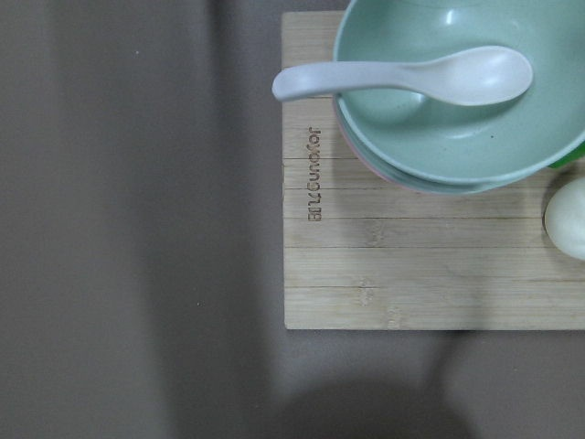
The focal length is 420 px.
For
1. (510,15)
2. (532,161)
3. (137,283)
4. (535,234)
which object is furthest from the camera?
(137,283)

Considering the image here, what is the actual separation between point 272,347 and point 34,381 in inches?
8.07

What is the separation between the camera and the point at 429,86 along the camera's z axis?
9.37 inches

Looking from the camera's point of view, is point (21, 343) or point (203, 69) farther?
point (21, 343)

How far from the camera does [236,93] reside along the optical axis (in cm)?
33.2

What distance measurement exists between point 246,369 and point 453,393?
168mm

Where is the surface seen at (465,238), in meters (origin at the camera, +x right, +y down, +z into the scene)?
(0.132, 0.015, 0.324)

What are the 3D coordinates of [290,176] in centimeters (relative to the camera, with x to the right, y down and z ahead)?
(-0.3, -3.2, 32.4)

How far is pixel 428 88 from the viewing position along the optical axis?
238mm

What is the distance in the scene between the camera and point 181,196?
0.339 m

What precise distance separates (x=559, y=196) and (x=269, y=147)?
8.52 inches

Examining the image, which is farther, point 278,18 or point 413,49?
point 278,18

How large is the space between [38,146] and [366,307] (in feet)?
0.960

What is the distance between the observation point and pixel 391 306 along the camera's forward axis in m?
0.329

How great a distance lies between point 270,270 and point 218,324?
0.203 feet

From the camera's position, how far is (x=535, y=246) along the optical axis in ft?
1.056

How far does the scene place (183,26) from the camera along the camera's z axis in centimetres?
33.0

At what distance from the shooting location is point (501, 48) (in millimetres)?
247

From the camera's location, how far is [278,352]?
13.52 inches

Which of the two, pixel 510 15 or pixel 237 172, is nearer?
pixel 510 15

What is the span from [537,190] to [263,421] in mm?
282

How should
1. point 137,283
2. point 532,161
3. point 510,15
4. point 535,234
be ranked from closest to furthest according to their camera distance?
point 532,161 < point 510,15 < point 535,234 < point 137,283

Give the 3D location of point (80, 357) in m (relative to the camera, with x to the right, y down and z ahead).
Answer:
(-0.177, 0.116, 0.352)
